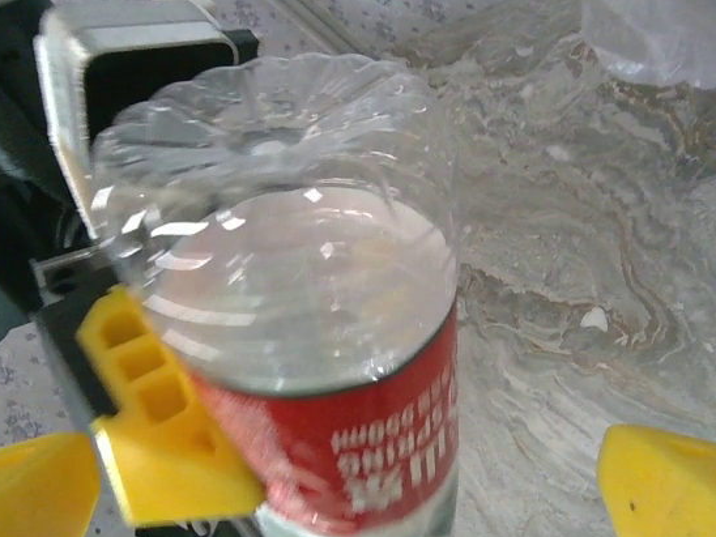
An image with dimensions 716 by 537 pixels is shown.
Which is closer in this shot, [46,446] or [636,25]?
[46,446]

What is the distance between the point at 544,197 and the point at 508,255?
0.206 feet

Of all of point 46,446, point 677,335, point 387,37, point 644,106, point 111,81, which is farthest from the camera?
point 387,37

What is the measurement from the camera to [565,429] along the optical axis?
1.218 ft

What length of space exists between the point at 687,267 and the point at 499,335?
152mm

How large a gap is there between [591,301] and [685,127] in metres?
0.156

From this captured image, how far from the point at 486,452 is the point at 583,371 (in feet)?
0.326

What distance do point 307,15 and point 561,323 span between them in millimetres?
682

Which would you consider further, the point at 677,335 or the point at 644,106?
the point at 644,106

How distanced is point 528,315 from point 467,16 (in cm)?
49.7

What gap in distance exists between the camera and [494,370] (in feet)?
1.435

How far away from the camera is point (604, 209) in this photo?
0.426 m

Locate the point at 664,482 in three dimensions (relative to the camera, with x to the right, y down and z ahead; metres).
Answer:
(0.046, 0.032, 0.078)

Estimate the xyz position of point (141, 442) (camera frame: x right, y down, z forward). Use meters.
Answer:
(-0.046, 0.037, 0.107)

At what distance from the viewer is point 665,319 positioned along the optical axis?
1.157 feet

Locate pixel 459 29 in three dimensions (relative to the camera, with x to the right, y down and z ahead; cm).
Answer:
(14.5, -34.3, 72.7)

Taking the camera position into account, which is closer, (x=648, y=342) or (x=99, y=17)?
(x=99, y=17)

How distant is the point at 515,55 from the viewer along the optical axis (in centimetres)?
60.6

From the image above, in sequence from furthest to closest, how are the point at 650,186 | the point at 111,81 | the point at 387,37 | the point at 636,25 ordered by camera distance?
the point at 387,37 > the point at 650,186 > the point at 636,25 > the point at 111,81

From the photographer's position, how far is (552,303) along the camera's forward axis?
424mm

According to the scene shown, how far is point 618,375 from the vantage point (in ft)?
1.181

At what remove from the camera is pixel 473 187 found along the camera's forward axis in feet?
1.834

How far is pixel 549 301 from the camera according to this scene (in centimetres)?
42.8
